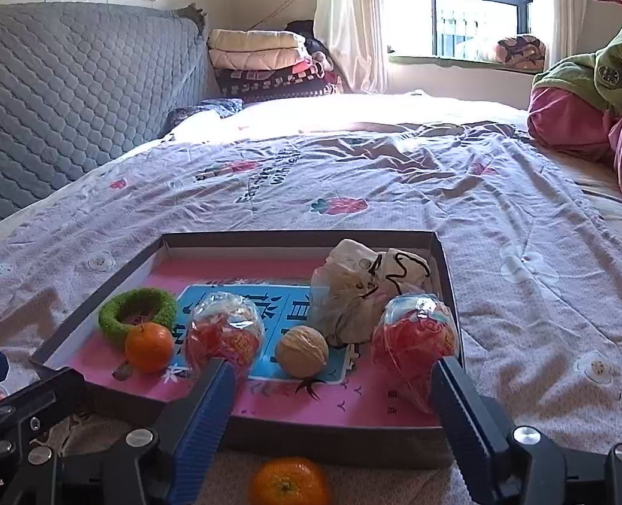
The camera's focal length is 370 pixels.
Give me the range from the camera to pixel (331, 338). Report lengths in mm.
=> 244 millimetres
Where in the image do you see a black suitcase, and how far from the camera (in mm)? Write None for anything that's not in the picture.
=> None
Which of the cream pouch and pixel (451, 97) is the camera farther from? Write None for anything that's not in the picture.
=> pixel (451, 97)
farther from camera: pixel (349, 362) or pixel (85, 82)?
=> pixel (85, 82)
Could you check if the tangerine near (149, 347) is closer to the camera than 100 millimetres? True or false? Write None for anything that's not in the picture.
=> false
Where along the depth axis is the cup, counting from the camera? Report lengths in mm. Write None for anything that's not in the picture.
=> None
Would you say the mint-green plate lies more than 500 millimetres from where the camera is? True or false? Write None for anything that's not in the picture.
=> None
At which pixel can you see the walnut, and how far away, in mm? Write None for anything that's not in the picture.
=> (302, 350), 217 millimetres
